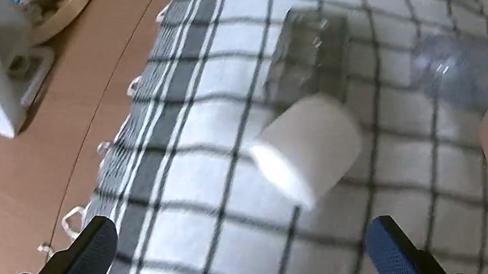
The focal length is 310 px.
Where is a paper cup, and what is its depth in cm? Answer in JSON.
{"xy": [304, 152], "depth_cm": 19.4}
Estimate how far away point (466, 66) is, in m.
0.251
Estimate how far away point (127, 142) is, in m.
0.287
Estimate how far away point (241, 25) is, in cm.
32.6
